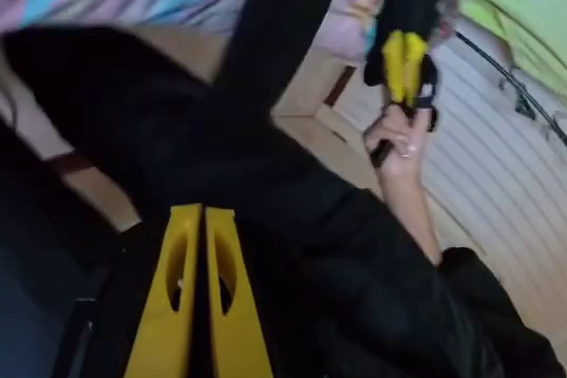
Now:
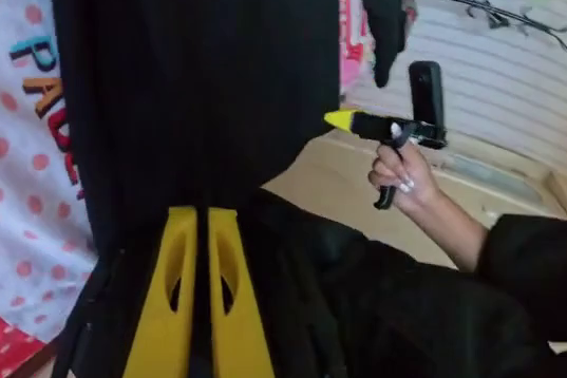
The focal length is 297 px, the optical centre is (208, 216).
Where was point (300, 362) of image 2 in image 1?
on the gripper
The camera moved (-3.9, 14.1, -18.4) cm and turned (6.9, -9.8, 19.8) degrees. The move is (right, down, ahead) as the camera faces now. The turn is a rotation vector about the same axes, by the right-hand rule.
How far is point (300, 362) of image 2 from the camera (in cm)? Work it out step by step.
In image 1: it moves with the camera, so can't triangulate
Depth ≈ 6.7 cm
